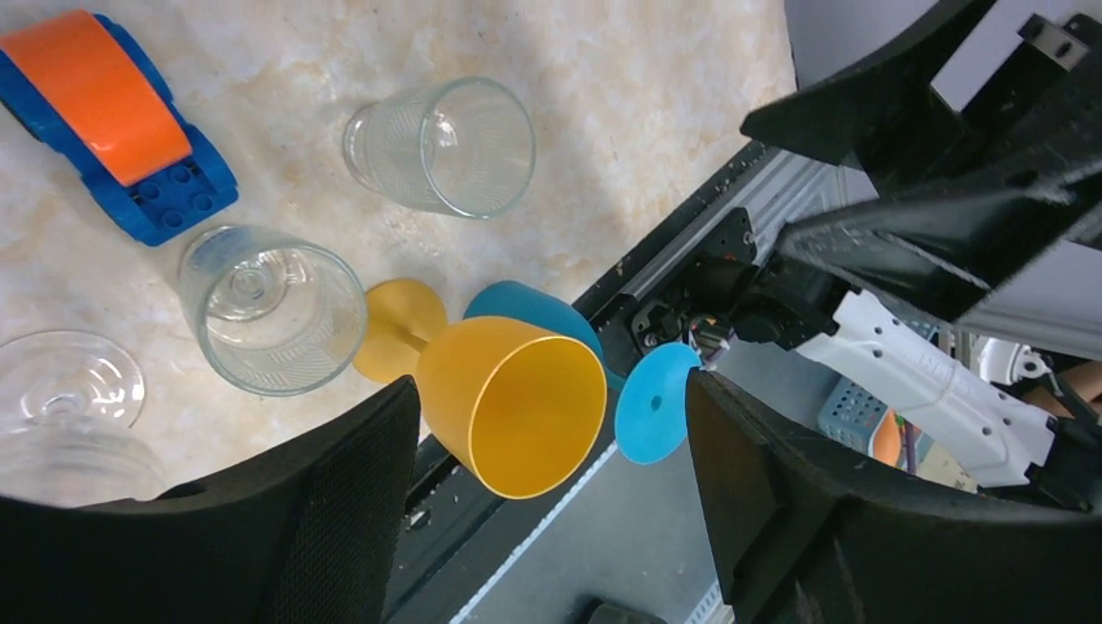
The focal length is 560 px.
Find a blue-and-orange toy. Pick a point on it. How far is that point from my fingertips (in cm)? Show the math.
Where the fingertips would meet: at (560, 385), depth ≈ 14.9 cm
Blue-and-orange toy: at (86, 94), depth ≈ 20.6 cm
Forward = object depth − fingertip depth = 20.6 − 14.9 = 5.7 cm
Right of the fingertips ≈ -17.6 cm
Down from the fingertips ≈ -10.0 cm
Total distance = √(forward² + right² + down²) = √(5.7² + (-17.6)² + (-10.0)²) = 21.0 cm
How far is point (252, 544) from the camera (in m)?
0.065
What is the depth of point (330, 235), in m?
0.350
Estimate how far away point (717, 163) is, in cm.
57.9
